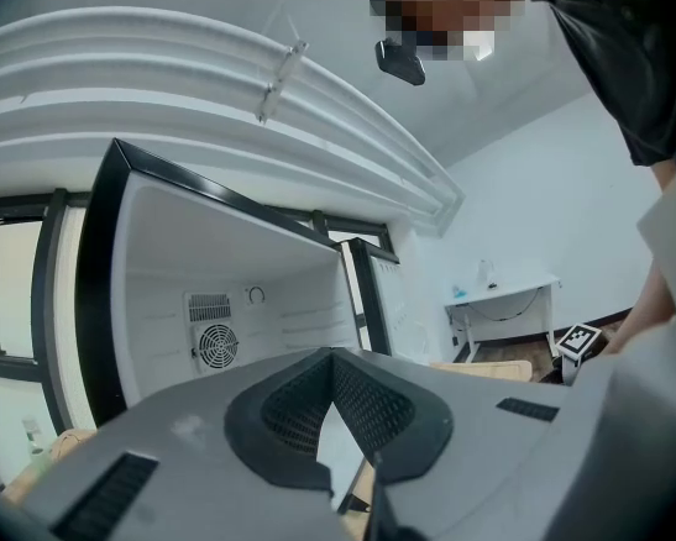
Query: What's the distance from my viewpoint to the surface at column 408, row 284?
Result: 71.8 in.
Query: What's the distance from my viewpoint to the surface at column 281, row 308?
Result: 17.8 in.
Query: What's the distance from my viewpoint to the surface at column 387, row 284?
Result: 20.5 in.
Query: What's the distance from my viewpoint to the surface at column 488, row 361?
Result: 66.7 in.
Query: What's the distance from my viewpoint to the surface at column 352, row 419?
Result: 3.4 in.
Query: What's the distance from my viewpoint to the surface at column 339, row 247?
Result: 16.2 in.
